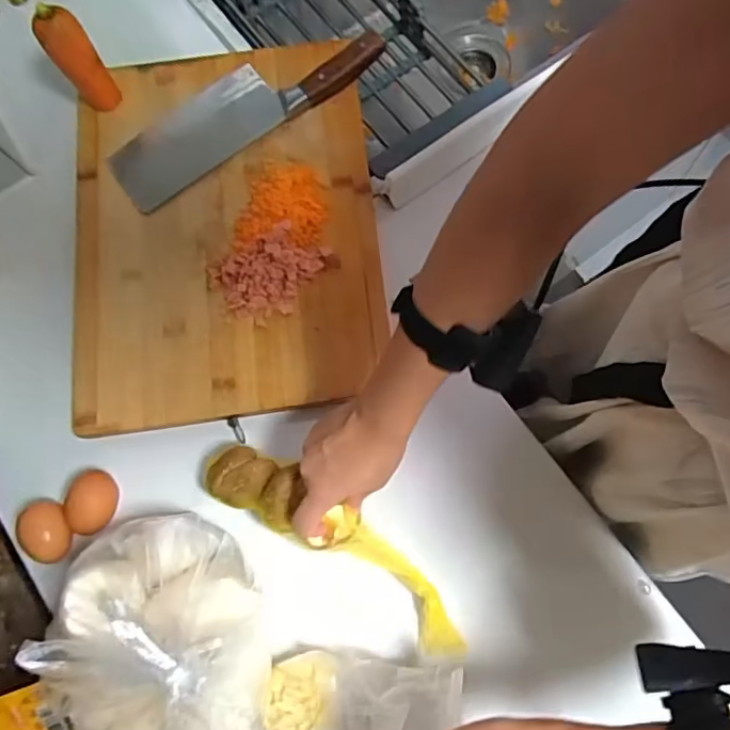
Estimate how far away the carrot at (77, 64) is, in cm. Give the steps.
Opposite edges: (40, 4), (111, 111)
Real span ≈ 13.2 cm
Span in pixels = √((111 − 40)² + (111 − 4)²) = 128 px
Focal length ≈ 610 px
Distance from the camera = focal length × real span ÷ span in pixels = 610 × 13.2 ÷ 128 = 62.9 cm
